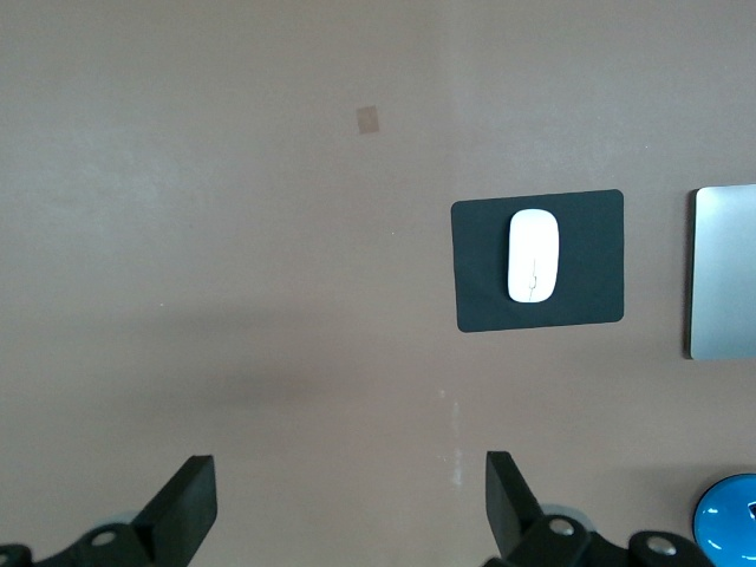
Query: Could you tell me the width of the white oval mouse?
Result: That'd be about 60 millimeters.
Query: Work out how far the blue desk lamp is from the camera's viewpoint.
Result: 582 millimeters from the camera.
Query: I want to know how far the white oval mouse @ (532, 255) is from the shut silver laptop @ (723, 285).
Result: Looks like 240 millimeters.
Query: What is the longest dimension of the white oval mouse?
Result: Around 112 millimeters, longest side.
